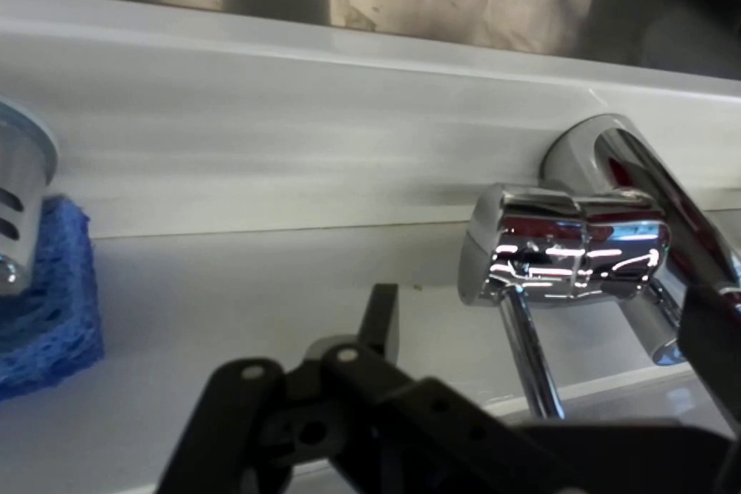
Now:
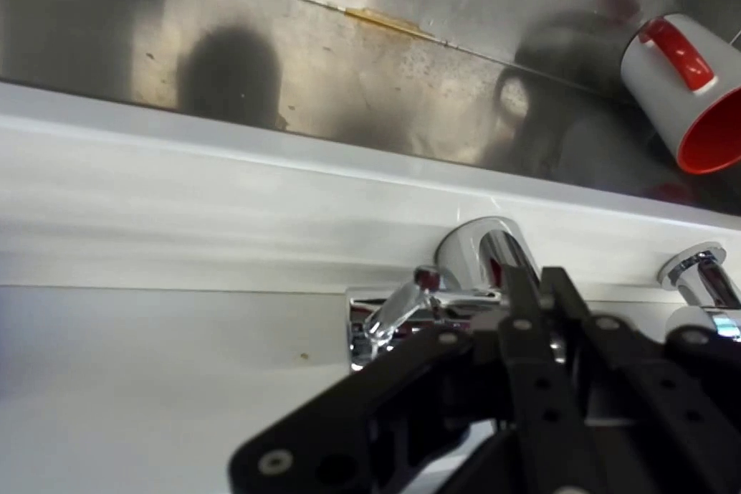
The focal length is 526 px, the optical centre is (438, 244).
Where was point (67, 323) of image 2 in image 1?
[171, 272]
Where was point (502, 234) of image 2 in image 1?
[617, 132]
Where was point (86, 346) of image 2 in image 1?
[195, 293]
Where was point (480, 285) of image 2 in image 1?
[601, 189]
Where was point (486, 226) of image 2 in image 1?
[599, 125]
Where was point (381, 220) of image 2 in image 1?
[485, 128]
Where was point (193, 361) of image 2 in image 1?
[306, 301]
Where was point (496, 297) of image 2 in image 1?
[629, 196]
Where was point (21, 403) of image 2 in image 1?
[143, 355]
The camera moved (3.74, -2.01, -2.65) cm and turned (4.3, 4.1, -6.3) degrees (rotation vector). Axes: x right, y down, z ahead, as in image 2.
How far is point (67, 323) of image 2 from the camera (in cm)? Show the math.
Same point in image 1: (171, 272)
Lens distortion: small
Corrected for the turn = (171, 272) rotated by (-4.3, -4.1, 6.3) degrees = (117, 281)
Parallax in x = 117 − 67 = 50 px
Pixels from centre = 117 − 438 = -321 px
Depth = (focal length × move right − pixels from centre × move ahead) ÷ parallax = (526 × 3.74 − (-321) × (-2.65)) ÷ 50 = (1967.24 − 850.65) ÷ 50 = 1116.59 ÷ 50 = 22.3 cm
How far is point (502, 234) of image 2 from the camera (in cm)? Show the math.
Same point in image 1: (617, 132)
Lens distortion: small
Corrected for the turn = (617, 132) rotated by (-4.3, -4.1, 6.3) degrees = (583, 192)
Parallax in x = 583 − 502 = 81 px
Pixels from centre = 583 − 438 = 145 px
Depth = (focal length × move right − pixels from centre × move ahead) ÷ parallax = (526 × 3.74 − 145 × (-2.65)) ÷ 81 = (1967.24 − (-384.25)) ÷ 81 = 2351.49 ÷ 81 = 29.0 cm
